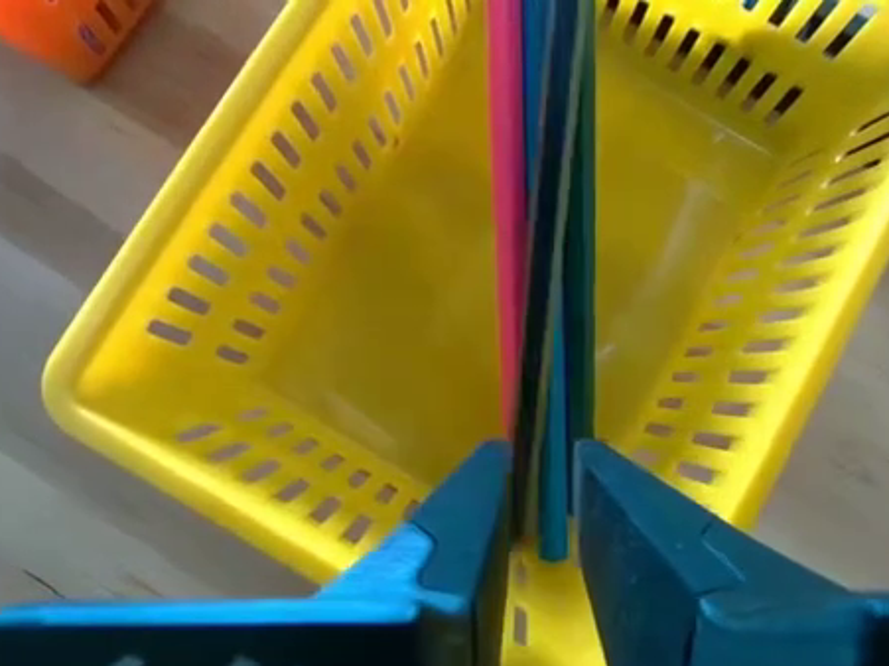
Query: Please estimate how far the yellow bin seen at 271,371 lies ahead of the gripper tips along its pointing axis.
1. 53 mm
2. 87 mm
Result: 1
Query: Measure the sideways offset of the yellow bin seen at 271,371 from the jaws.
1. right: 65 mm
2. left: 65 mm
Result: 2
